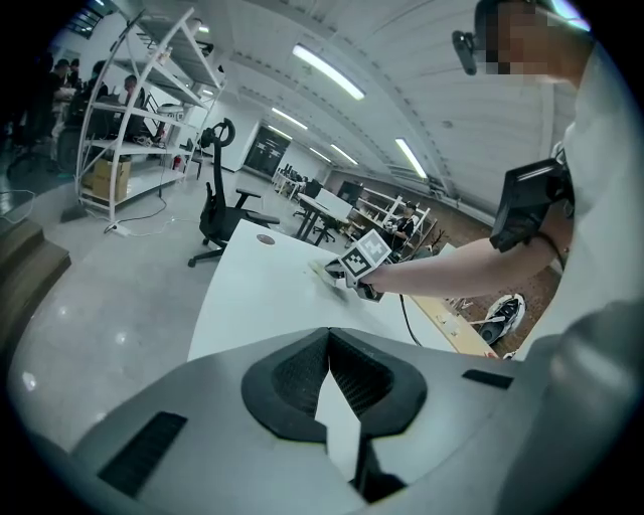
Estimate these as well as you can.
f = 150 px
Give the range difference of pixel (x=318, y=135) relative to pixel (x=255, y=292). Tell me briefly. I'd say 13.7 ft.
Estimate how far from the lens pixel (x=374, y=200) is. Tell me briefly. Maybe 15.8 ft.
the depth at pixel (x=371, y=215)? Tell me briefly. About 15.4 ft.
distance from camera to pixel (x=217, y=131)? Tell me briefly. I'd estimate 12.8 ft.
